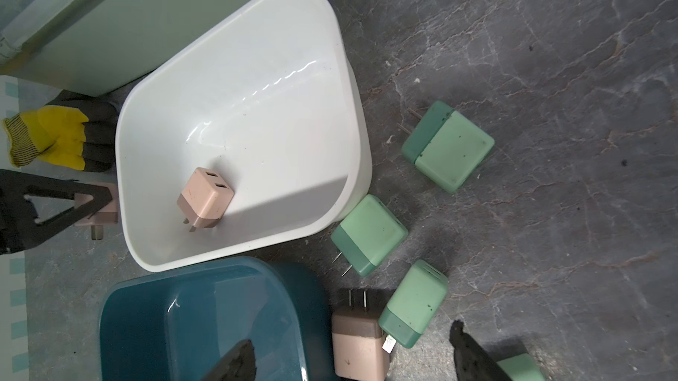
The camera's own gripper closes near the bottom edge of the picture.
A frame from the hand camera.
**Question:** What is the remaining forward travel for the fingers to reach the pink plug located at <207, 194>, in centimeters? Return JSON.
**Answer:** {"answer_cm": 17.2}

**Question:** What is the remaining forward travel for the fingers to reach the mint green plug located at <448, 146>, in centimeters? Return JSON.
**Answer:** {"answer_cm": 10.6}

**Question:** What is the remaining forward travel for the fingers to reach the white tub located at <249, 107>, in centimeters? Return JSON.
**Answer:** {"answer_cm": 22.2}

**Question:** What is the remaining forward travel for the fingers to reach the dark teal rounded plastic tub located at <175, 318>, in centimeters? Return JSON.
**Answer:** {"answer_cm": 15.8}

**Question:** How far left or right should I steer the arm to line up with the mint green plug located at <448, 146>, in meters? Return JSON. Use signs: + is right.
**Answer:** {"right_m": 0.062}

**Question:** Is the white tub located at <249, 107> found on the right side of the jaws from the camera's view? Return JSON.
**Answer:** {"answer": false}

